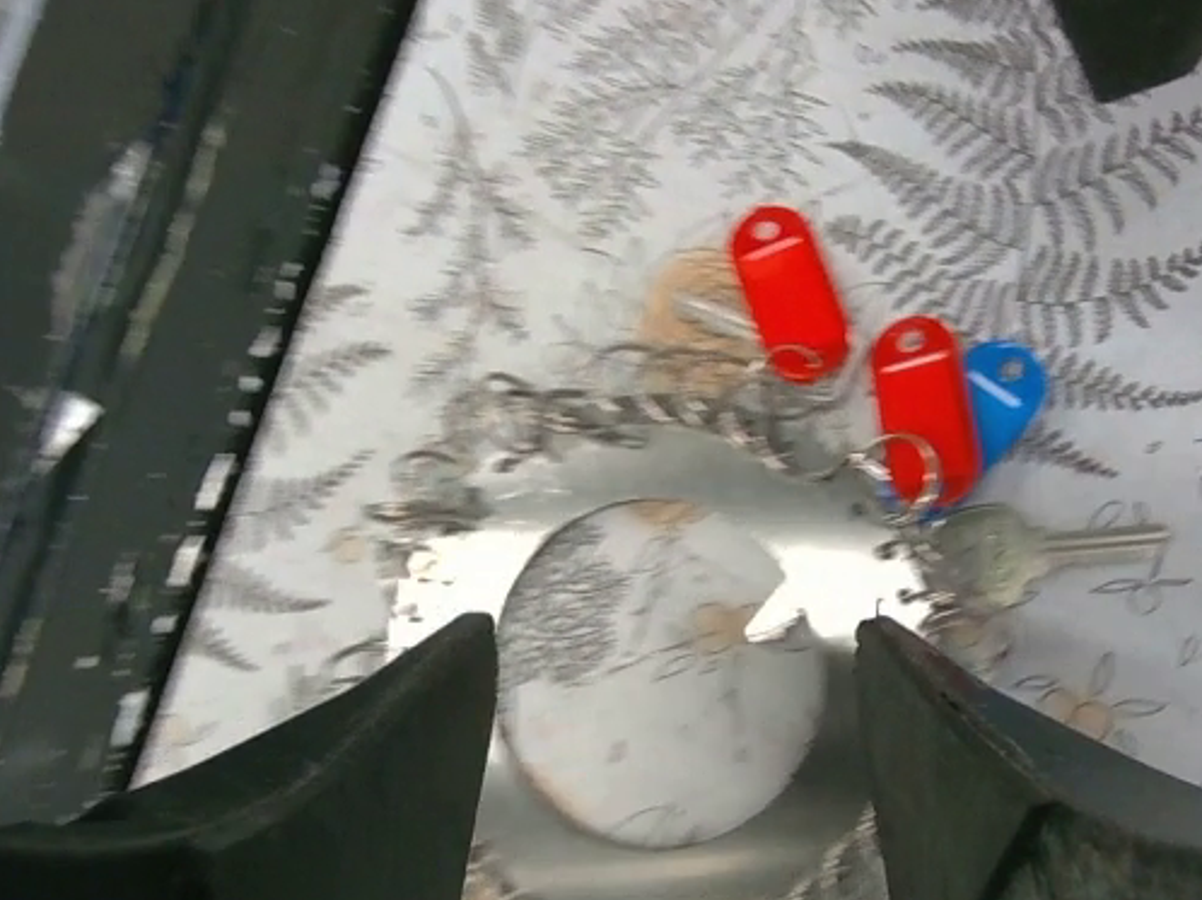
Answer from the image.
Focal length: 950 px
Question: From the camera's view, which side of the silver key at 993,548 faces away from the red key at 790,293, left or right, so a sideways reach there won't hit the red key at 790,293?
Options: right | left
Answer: right

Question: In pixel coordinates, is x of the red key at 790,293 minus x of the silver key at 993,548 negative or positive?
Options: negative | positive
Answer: negative

